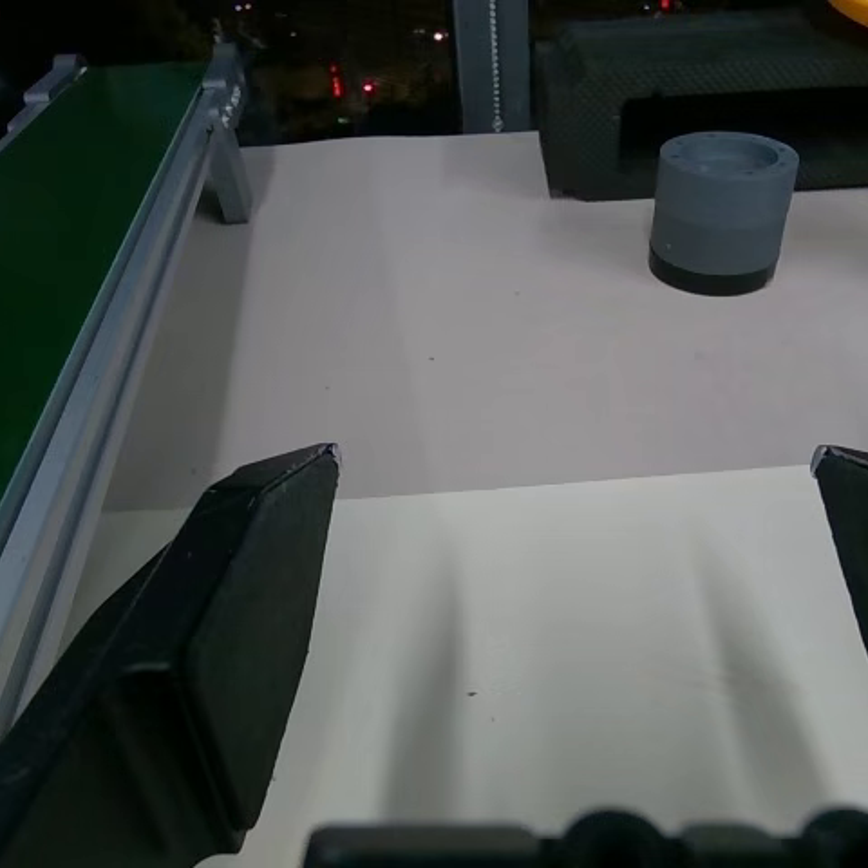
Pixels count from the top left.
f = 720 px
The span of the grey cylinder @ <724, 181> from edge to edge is 0.055 m.
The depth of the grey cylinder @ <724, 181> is 0.286 m.
